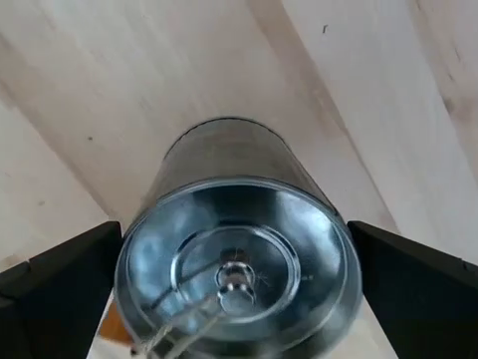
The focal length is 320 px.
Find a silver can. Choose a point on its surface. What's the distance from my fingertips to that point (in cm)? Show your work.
Where the fingertips would meet: pixel (236, 238), depth ≈ 11.0 cm
Silver can: pixel (238, 234), depth ≈ 9.0 cm
Ahead = object depth - fingertip depth = 9.0 - 11.0 = -2.0 cm
Right of the fingertips ≈ -0.1 cm
Down from the fingertips ≈ -0.4 cm
Total distance = √(ahead² + right² + down²) = √((-2.0)² + (-0.1)² + (-0.4)²) = 2.0 cm
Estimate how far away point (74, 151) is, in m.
0.173
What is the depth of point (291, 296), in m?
0.095
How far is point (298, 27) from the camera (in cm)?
14.8
